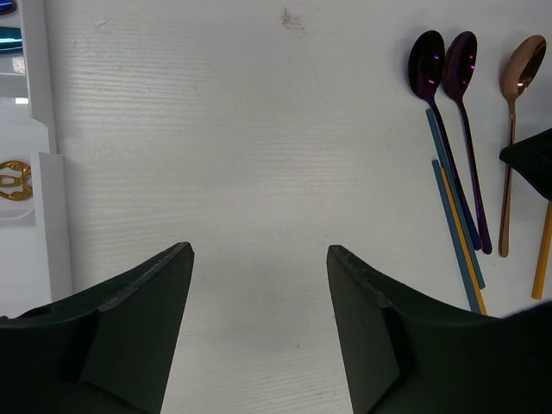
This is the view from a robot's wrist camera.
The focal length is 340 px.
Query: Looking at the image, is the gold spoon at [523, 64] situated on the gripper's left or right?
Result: right
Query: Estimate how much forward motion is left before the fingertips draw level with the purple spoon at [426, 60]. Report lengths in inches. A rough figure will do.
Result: 7 inches
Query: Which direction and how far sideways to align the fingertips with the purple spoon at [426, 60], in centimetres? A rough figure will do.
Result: 13 centimetres right
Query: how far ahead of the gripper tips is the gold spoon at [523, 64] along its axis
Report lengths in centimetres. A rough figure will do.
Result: 21 centimetres
